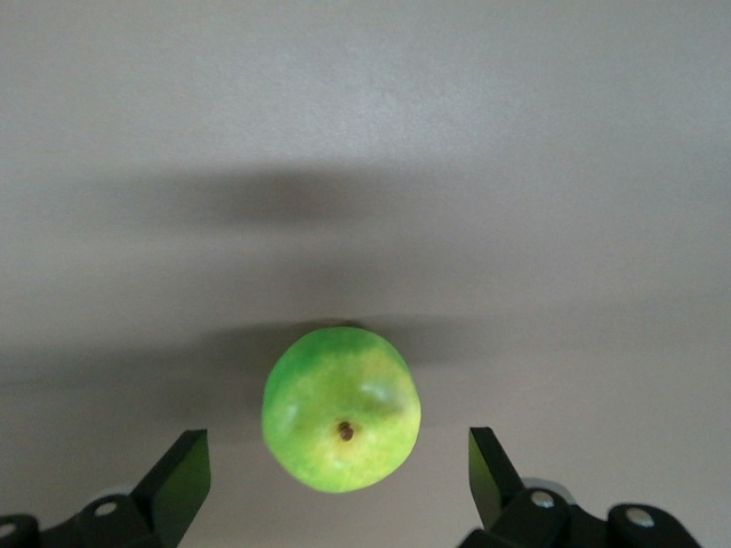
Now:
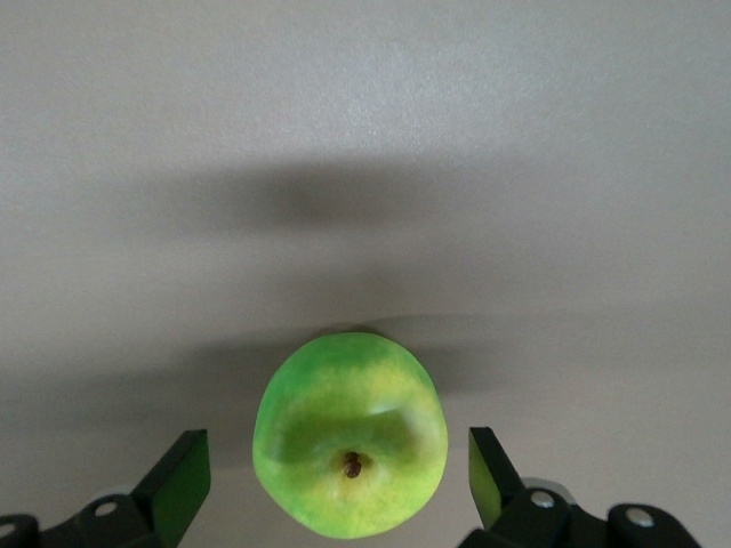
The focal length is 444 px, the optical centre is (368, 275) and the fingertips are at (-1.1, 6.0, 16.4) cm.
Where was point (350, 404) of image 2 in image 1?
[347, 381]
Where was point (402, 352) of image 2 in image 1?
[386, 342]
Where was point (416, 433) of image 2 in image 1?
[397, 406]
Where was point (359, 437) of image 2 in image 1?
[353, 408]
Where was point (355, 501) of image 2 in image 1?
[347, 460]
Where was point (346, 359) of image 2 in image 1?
[343, 346]
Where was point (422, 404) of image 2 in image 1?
[402, 384]
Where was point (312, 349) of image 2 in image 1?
[313, 338]
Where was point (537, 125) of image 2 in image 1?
[507, 147]
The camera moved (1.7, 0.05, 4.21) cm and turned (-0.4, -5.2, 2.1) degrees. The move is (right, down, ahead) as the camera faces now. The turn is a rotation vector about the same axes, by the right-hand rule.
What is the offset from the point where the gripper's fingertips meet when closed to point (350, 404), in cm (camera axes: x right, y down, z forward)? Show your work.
Same point in image 1: (347, 381)
Lens distortion: small
Corrected for the turn = (347, 381) rotated by (0.4, 5.2, -2.1) degrees = (391, 378)
Shift in x = 391 - 350 = 41 px
Pixels from centre = 391 - 368 = 23 px
Depth = (focal length * move right - pixels from centre * move ahead) / shift = (444 * 1.7 - 23 * 4.21) / 41 = (754.8 - 96.83) / 41 = 657.97 / 41 = 16.0 cm
Right of the camera = (x - centre x) * depth / focal length = (350 - 368) * 16.0 / 444 = -0.6 cm
Down from the camera = (y - centre y) * depth / focal length = (404 - 275) * 16.0 / 444 = 4.6 cm
Offset = (right, down, depth) - fingertips = (-0.6, 4.6, 16.0) - (-1.1, 6.0, 16.4) = (0.5, -1.4, -0.4) cm
Between the fingers? maybe
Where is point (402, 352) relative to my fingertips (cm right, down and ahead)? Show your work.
Same point in image 1: (386, 342)
Lens distortion: small
Corrected for the turn = (386, 342) rotated by (0.4, 5.2, -2.1) degrees = (429, 338)
Shift in x = 429 - 402 = 27 px
Pixels from centre = 429 - 368 = 61 px
Depth = (focal length * move right - pixels from centre * move ahead) / shift = (444 * 1.7 - 61 * 4.21) / 27 = (754.8 - 256.81) / 27 = 497.99 / 27 = 18.4 cm
Right of the camera = (x - centre x) * depth / focal length = (402 - 368) * 18.4 / 444 = 1.4 cm
Down from the camera = (y - centre y) * depth / focal length = (352 - 275) * 18.4 / 444 = 3.2 cm
Offset = (right, down, depth) - fingertips = (1.4, 3.2, 18.4) - (-1.1, 6.0, 16.4) = (2.5, -2.8, 2.0) cm
Between the fingers? no
